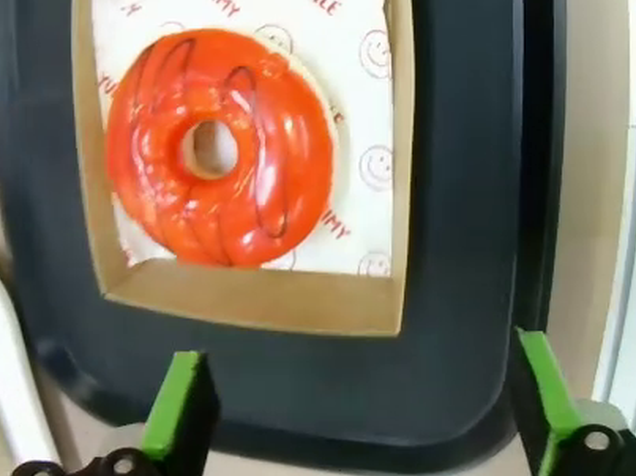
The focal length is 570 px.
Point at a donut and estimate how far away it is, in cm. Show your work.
Location: (240, 218)
Opposite edges: (220, 30), (220, 264)
Span in pixels = 264 - 30 = 234 px
Physical span ≈ 8.9 cm
Depth = focal length * physical span / span in pixels = 570 * 8.9 / 234 = 21.7 cm
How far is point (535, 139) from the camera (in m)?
0.20
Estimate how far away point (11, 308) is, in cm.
28.4
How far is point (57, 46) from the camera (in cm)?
25.4
